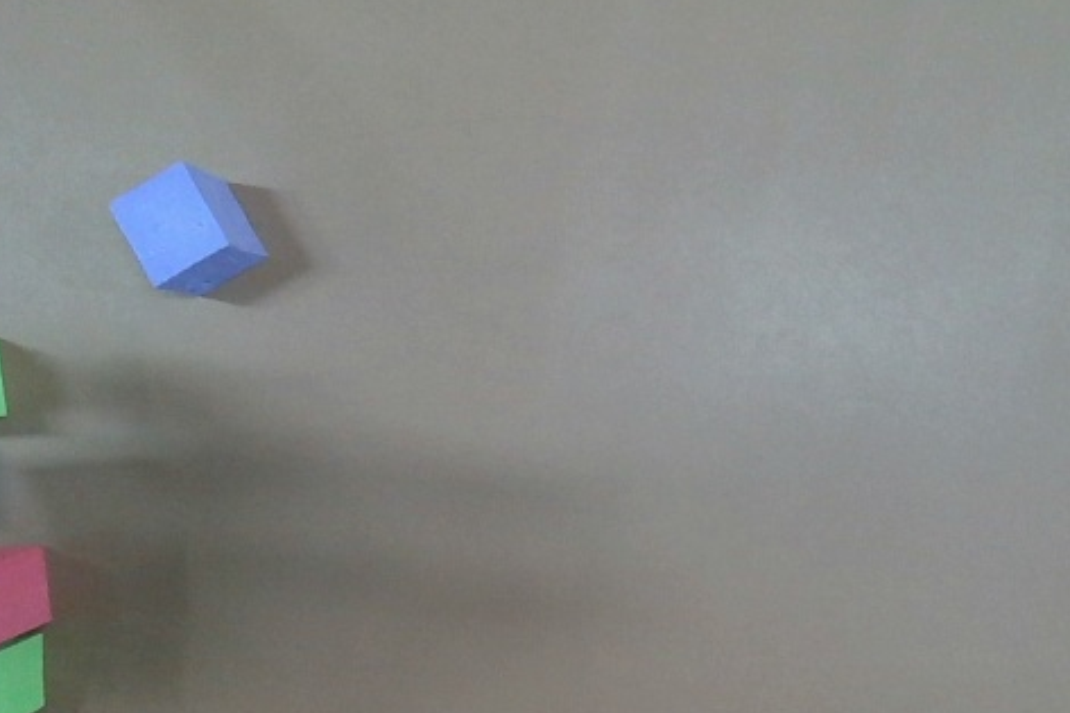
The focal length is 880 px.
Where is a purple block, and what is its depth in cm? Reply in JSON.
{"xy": [193, 238], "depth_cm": 57.0}
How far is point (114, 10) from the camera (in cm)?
61.5
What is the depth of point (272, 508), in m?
0.656
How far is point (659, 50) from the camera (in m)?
0.598
